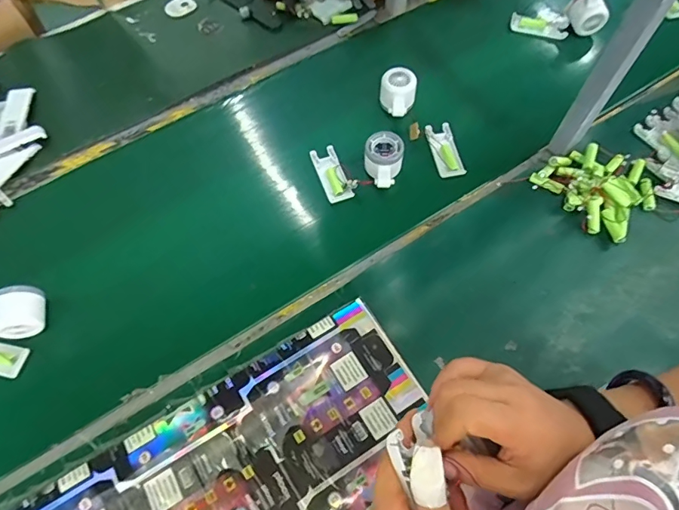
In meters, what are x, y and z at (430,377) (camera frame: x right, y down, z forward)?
(0.117, 0.157, 0.581)

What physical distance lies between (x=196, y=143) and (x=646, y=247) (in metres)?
0.732

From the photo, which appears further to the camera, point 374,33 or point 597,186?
point 374,33

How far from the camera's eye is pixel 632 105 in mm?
778

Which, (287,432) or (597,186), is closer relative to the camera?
(287,432)

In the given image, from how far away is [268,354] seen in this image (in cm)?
59.4

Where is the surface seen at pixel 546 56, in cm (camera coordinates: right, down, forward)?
(41.5, -39.8, 90.8)

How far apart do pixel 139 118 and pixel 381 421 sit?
65.7cm

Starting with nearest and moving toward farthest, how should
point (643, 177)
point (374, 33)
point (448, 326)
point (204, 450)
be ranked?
point (204, 450) < point (448, 326) < point (643, 177) < point (374, 33)

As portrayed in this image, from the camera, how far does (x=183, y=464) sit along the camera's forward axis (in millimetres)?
539

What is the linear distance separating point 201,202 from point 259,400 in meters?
0.408

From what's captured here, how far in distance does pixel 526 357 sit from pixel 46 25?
1.298m

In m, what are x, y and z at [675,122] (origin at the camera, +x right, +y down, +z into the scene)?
(0.522, -0.206, 0.704)

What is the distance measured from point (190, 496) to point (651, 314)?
630mm

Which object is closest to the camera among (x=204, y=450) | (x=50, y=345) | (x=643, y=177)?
(x=204, y=450)

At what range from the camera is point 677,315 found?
0.604 metres

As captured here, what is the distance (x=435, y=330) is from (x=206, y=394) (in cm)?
30.9

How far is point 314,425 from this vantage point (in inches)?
21.87

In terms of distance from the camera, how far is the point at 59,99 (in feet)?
2.669

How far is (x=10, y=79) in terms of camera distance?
837 mm

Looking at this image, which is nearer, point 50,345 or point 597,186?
point 597,186

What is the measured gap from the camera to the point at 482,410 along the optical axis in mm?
291

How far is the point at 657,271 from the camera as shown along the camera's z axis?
0.627 metres
